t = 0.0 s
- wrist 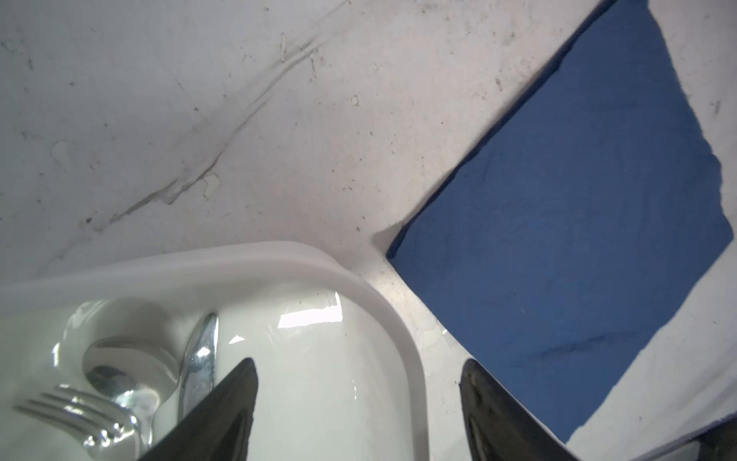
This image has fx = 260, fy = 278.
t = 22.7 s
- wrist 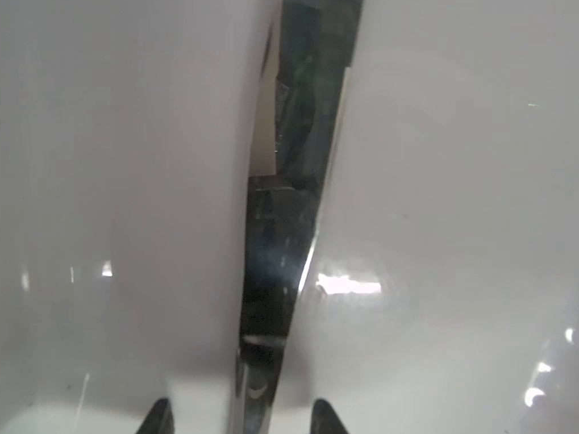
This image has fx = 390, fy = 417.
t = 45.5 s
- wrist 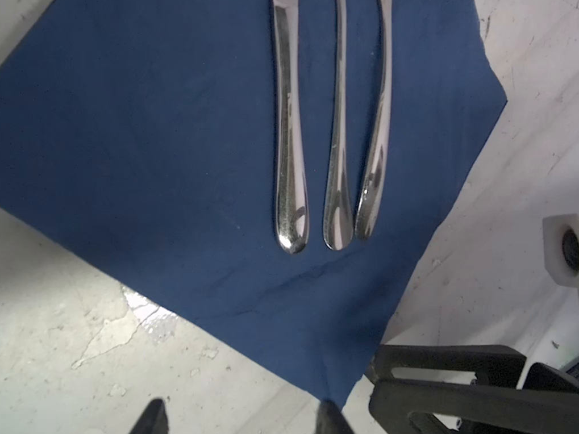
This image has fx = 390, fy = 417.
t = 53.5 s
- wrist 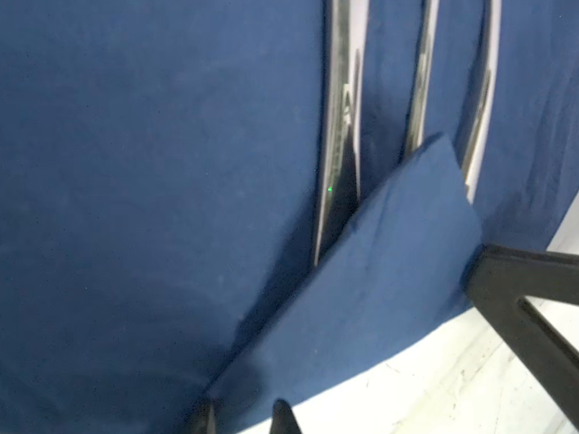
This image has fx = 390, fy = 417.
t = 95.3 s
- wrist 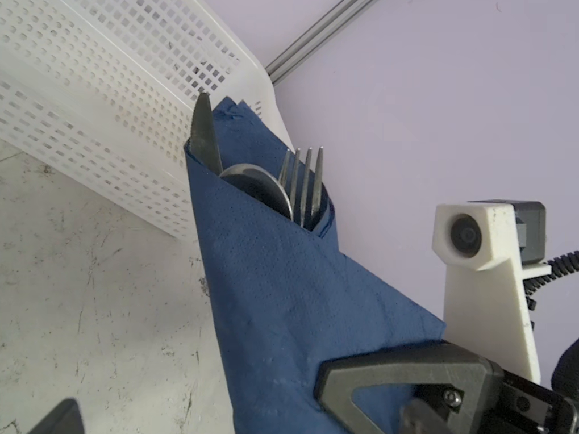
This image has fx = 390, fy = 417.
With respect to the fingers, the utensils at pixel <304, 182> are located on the right.
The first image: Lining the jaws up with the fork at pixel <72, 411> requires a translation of 135 mm left and 39 mm down.
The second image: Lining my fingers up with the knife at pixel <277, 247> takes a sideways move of 7 mm right.
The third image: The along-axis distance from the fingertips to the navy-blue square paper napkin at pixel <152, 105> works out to 75 mm.
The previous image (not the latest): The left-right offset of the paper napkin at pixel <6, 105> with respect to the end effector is 37 mm left.
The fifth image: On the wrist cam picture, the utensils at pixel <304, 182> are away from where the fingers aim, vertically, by 21 mm up.
